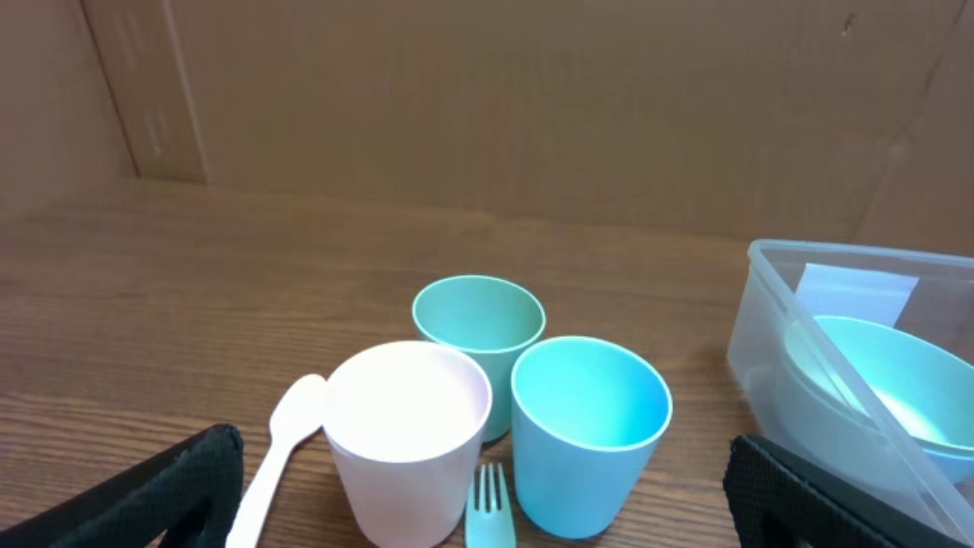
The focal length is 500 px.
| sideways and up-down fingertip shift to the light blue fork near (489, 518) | right by 1 millimeter and down by 155 millimeters |
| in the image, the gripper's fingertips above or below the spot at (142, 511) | above |
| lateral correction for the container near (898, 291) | right |
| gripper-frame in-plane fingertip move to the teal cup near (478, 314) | left by 6 millimeters / down by 92 millimeters |
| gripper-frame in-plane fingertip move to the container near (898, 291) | right by 301 millimeters / down by 96 millimeters |
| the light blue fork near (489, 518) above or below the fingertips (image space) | below |
